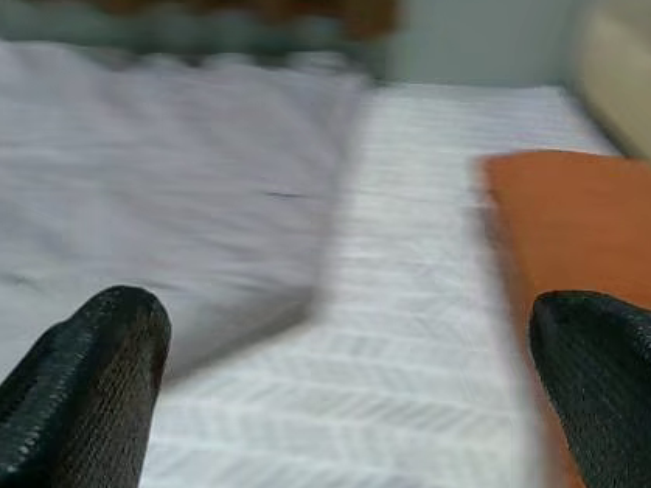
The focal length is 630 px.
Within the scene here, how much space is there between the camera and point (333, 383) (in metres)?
0.524

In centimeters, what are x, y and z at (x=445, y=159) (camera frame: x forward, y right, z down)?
(91.0, 16.9, -11.9)

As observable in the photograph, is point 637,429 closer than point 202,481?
Yes

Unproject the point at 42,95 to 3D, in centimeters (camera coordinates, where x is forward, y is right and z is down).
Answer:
(100.7, -44.9, -23.5)

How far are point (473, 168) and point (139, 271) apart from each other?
0.495m

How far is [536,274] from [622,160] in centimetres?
26.7

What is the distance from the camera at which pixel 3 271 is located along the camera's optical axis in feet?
1.867

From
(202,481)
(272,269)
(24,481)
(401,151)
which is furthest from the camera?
(401,151)

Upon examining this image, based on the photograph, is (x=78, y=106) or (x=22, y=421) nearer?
(x=22, y=421)

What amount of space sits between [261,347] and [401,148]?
475 mm

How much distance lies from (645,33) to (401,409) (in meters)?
0.688

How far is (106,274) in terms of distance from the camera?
584mm

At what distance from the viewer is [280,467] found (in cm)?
45.5

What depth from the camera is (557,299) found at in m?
0.098

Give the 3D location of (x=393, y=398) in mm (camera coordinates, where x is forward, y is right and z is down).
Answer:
(512, 55, 126)

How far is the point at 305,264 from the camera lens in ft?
2.104

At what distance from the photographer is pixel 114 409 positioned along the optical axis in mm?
74

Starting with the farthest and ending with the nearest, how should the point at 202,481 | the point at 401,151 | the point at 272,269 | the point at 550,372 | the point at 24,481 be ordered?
1. the point at 401,151
2. the point at 272,269
3. the point at 202,481
4. the point at 550,372
5. the point at 24,481

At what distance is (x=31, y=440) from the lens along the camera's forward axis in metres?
0.060

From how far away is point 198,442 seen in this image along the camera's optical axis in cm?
46.8

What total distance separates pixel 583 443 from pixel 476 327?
1.698 feet

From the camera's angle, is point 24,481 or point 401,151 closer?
point 24,481

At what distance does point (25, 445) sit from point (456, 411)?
47.7cm
